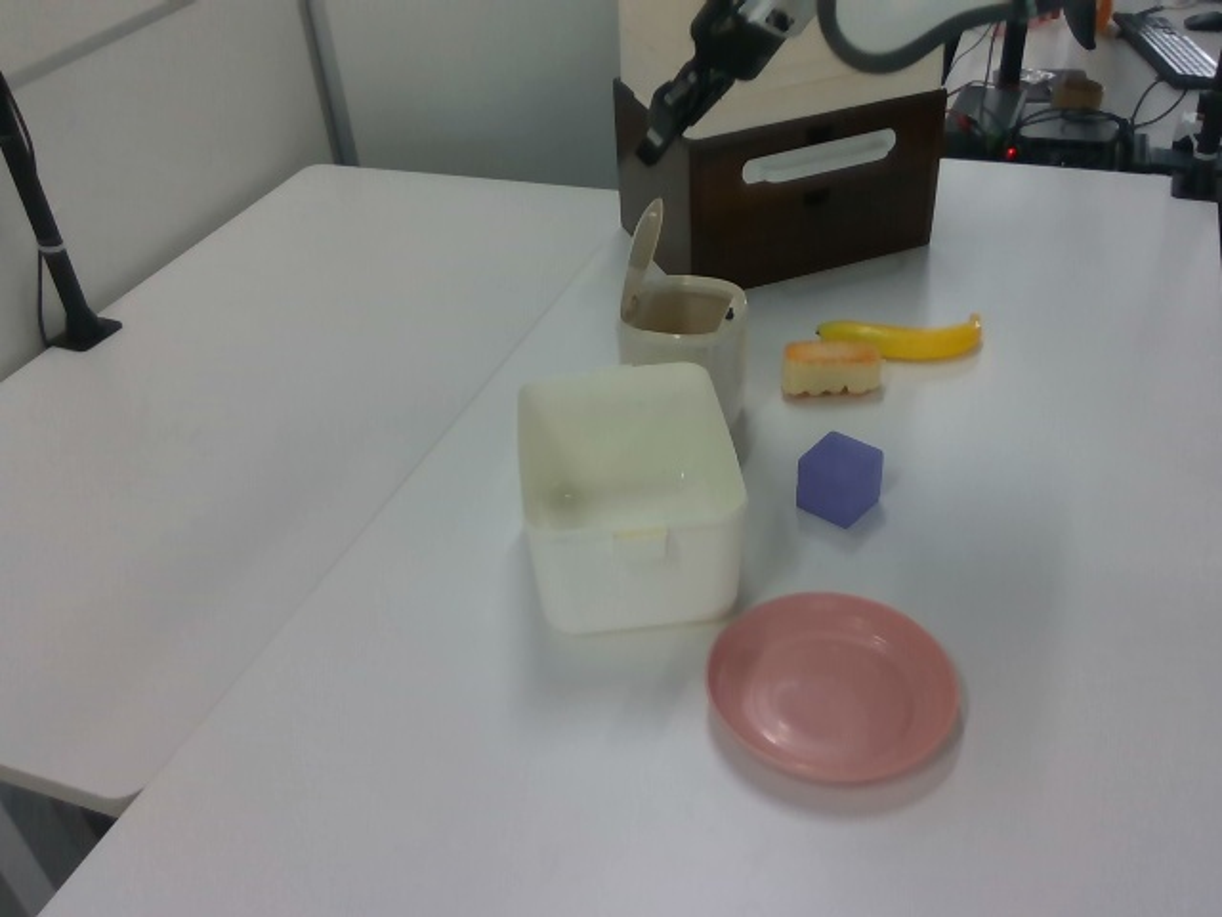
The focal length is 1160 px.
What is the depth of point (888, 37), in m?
0.84
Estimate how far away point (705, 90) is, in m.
1.04
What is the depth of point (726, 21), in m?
0.98
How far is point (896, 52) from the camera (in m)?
0.85
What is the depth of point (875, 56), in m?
0.86
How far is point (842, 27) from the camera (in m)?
0.86
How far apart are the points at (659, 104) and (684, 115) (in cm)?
4.5
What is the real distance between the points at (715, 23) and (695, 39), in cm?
2.4
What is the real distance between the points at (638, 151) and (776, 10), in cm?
20.2
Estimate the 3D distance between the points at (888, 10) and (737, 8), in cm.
18.2
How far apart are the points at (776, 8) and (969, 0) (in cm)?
18.3
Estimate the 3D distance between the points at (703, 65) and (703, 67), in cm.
0.2
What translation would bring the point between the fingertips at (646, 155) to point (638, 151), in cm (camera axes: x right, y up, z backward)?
-0.8, 0.0, 1.2
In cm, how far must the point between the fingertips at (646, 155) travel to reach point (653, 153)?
1.7
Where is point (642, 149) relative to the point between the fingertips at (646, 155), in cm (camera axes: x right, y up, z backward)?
-0.4, 0.1, 1.7
